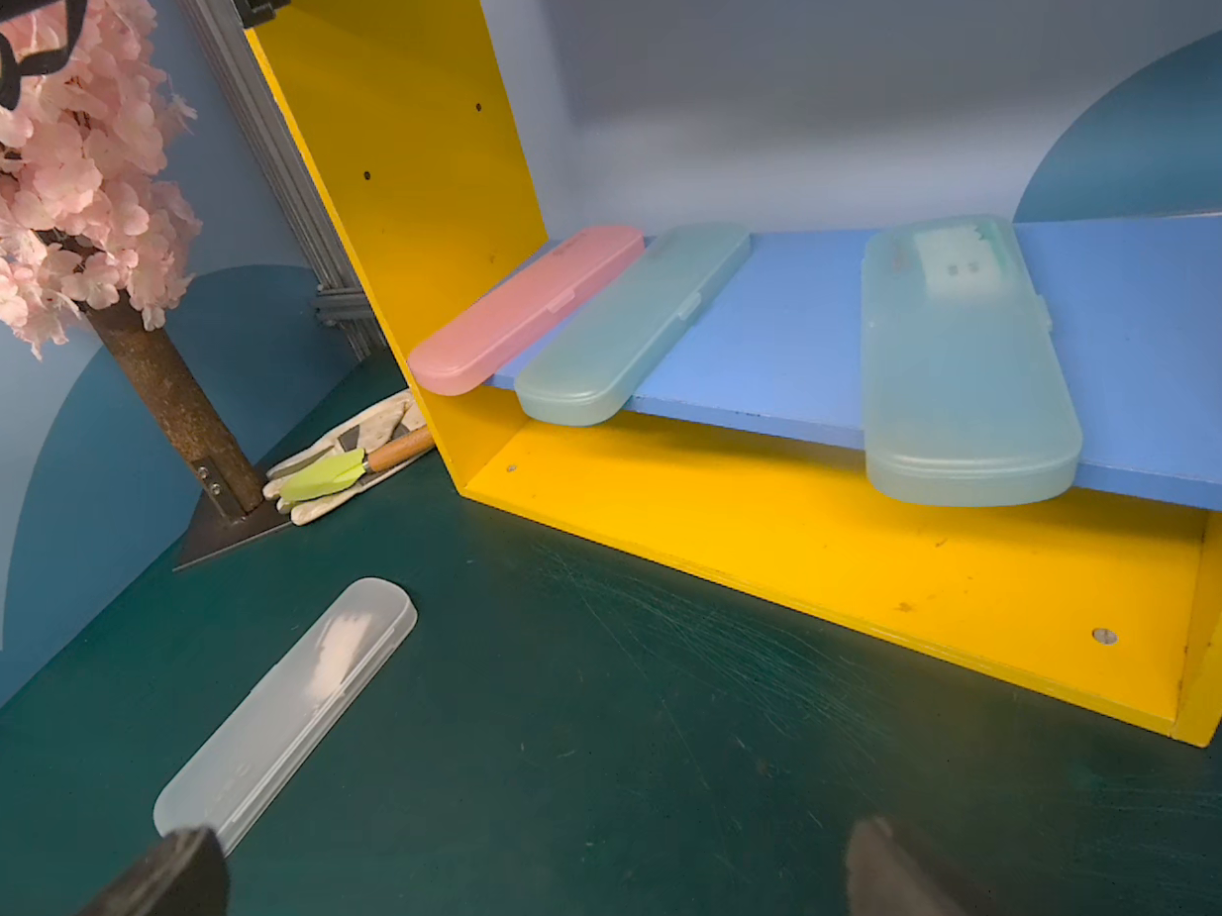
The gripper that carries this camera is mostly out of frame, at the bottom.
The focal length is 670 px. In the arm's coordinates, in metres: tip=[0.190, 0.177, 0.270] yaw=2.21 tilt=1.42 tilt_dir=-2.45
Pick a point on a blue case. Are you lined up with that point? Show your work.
Blue case: pixel (583, 375)
Where the gripper would land if it went straight down: below the picture
Gap right in the picture ≈ 0.001 m
Gap up in the picture ≈ 0.322 m
Picture right, in the arm's axes = (cos(yaw), sin(yaw)) = (cos(2.21), sin(2.21)) = (-0.597, 0.803)
Picture up, in the arm's axes = (-sin(yaw), cos(yaw)) = (-0.803, -0.597)
Move = gap right × picture right + gap up × picture up = 0.001 × (-0.597, 0.803) + 0.322 × (-0.803, -0.597) = (-0.259, -0.191) m
New position = tip + move = (0.190, 0.177) + (-0.259, -0.191) = (-0.069, -0.014) m
Length of the move = √((-0.259)² + (-0.191)²) = 0.322 m
Lined up (within 0.02 m)? 0.322 ≥ 0.02, so no
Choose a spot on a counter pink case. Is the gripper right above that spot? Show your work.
Counter pink case: pixel (517, 314)
Where the gripper would land if it went straight down: below the picture
Gap right in the picture ≈ -0.041 m
Gap up in the picture ≈ 0.431 m
Picture right, in the arm's axes = (cos(yaw), sin(yaw)) = (cos(2.21), sin(2.21)) = (-0.597, 0.803)
Picture up, in the arm's axes = (-sin(yaw), cos(yaw)) = (-0.803, -0.597)
Move = gap right × picture right + gap up × picture up = -0.041 × (-0.597, 0.803) + 0.431 × (-0.803, -0.597) = (-0.322, -0.290) m
New position = tip + move = (0.190, 0.177) + (-0.322, -0.290) = (-0.132, -0.113) m
Length of the move = √((-0.322)² + (-0.290)²) = 0.433 m
Lined up (within 0.02 m)? 0.433 ≥ 0.02, so no
